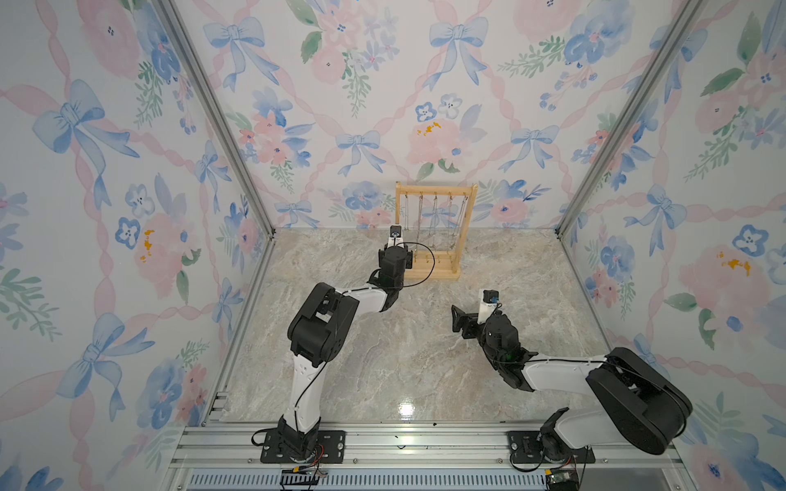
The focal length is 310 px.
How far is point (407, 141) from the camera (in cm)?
98.2
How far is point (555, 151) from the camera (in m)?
1.008
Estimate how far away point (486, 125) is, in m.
0.946
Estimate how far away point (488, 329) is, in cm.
69.1
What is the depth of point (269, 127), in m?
0.940
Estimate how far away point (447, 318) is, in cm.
99.1
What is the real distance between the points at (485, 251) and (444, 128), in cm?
47.5
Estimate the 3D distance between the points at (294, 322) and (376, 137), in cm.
65.7
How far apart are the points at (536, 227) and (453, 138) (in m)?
0.554
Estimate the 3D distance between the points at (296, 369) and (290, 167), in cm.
72.1
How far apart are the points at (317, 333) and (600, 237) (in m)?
0.994
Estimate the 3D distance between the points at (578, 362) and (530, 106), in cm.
73.3
